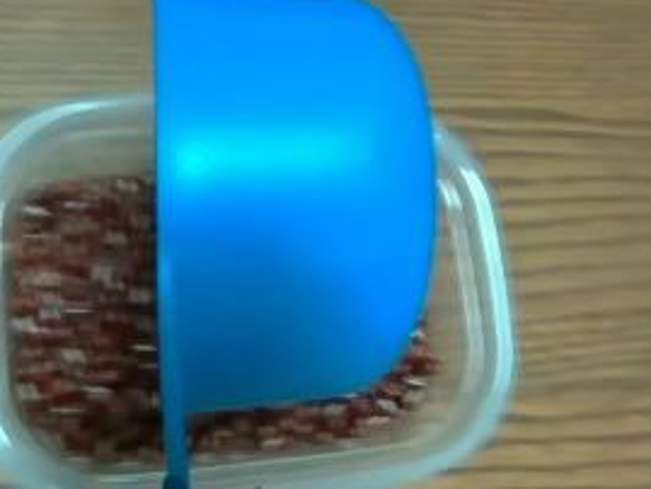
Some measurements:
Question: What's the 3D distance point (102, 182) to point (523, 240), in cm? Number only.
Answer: 18.4

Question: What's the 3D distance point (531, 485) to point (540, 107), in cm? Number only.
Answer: 16.1

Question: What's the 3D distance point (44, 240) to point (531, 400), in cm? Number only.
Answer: 20.5

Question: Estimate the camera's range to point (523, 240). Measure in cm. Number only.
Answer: 34.4

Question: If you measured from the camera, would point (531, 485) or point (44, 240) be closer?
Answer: point (44, 240)

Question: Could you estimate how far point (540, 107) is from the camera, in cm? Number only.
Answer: 36.3

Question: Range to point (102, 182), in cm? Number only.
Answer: 24.2

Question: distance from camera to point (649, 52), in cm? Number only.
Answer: 39.3

